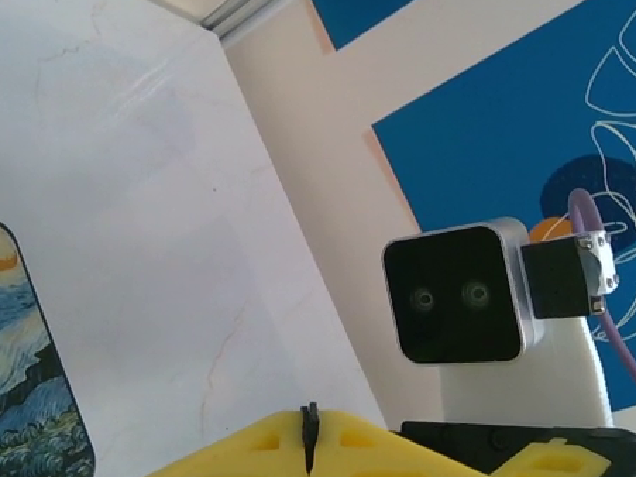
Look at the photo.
- camera-nearest of pixel column 626, row 148 and pixel column 419, row 322: pixel column 419, row 322
- which nearer pixel column 406, row 371 or pixel column 604, row 445: pixel column 604, row 445
- distance from camera to pixel column 200, row 236: 512 mm
